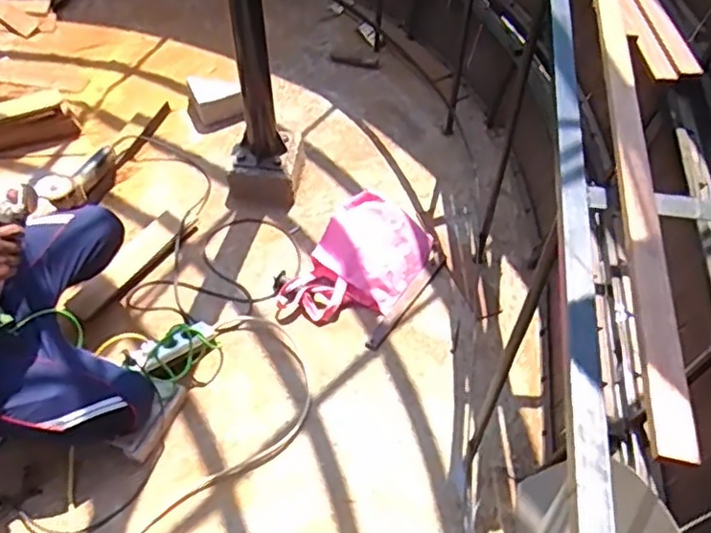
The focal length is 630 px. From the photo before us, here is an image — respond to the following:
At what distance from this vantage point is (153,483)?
1.368 metres

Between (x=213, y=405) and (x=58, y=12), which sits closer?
(x=213, y=405)

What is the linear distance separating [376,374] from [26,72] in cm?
179.5

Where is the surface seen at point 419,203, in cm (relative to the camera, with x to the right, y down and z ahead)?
(19.7, -19.4, 193.9)

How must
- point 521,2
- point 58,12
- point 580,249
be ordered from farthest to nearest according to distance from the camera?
point 58,12 → point 521,2 → point 580,249

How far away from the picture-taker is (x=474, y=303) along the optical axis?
1688 mm

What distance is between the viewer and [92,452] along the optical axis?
145.1 centimetres

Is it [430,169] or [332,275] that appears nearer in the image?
[332,275]

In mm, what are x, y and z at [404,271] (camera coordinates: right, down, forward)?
(133, 14, 1698)

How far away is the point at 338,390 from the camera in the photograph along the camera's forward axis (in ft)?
4.984

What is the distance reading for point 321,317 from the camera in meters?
1.641

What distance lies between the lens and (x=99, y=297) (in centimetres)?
166.1

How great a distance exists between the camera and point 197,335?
151.7 centimetres

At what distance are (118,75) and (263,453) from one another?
5.174ft

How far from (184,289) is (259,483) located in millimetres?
587

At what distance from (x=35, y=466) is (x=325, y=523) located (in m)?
0.657

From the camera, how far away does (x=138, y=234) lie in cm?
178.1

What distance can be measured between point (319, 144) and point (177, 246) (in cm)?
60.5

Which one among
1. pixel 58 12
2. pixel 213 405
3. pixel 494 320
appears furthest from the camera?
pixel 58 12

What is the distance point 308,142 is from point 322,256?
1.696 feet

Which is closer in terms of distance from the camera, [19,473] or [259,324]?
[19,473]

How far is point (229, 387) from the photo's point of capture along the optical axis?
1.511m

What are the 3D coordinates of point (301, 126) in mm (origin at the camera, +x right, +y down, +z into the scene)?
(-186, -482, 2153)
